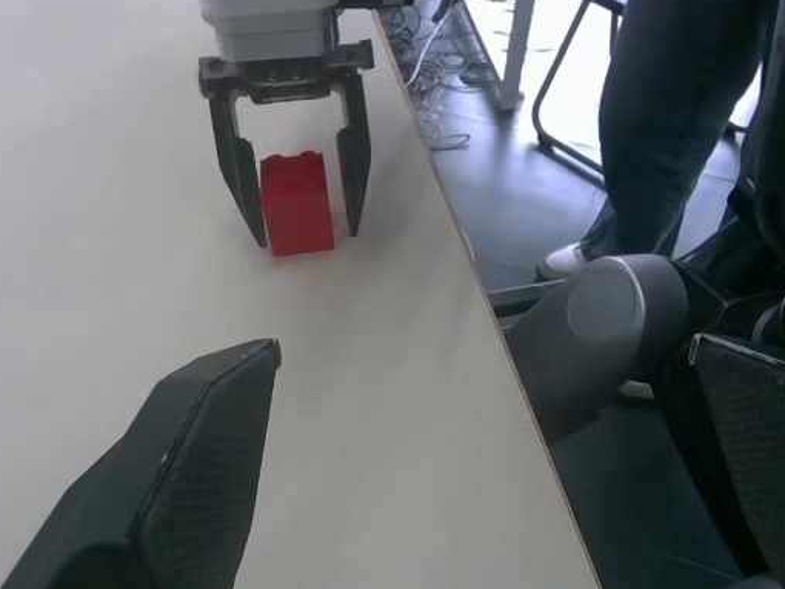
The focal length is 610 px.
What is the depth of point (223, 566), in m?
0.073
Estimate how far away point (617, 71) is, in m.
0.863
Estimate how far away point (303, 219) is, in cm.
28.6
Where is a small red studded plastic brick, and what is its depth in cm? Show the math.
Position in the image: (294, 183)
Edge pixels: (289, 156), (303, 252)
Size in the image = sqrt((303 - 289)^2 + (252 - 156)^2) = 97 px
Physical size ≈ 4.6 cm
Distance = focal length * physical size / size in the image = 610 * 4.6 / 97 = 28.9 cm
